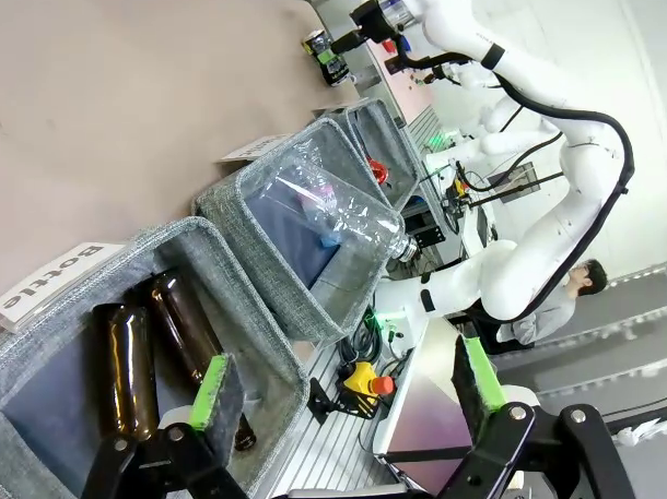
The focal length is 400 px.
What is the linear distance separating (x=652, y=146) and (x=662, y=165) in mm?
187

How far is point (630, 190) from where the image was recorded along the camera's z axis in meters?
2.59

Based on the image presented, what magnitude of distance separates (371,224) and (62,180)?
0.40 m

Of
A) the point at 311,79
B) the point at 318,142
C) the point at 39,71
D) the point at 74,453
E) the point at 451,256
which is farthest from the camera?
the point at 451,256

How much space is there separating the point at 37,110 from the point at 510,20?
10.291 ft

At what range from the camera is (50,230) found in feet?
0.95

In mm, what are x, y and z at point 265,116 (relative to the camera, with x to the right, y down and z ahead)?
(-112, -219, 622)

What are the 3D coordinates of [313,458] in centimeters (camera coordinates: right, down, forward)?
(-3.8, 39.2, 67.4)

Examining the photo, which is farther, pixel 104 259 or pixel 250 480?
pixel 250 480

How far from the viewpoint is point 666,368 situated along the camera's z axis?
208.6 centimetres

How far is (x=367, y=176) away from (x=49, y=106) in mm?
471

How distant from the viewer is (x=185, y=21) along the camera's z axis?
1.651 ft

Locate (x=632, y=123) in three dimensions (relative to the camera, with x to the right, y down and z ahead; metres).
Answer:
(2.325, -0.980, 2.348)

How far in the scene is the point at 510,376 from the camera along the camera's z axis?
9.820ft

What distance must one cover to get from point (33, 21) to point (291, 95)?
49.3 cm

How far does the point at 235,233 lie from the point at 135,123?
176mm

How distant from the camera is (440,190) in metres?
1.93

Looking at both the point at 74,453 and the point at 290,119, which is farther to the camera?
the point at 290,119

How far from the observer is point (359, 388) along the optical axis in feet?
2.56

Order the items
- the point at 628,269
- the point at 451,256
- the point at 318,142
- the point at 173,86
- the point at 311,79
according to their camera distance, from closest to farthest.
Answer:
the point at 173,86, the point at 318,142, the point at 311,79, the point at 451,256, the point at 628,269

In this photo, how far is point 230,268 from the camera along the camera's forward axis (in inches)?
14.60

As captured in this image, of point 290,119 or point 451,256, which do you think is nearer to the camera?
point 290,119

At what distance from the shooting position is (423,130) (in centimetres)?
204.5
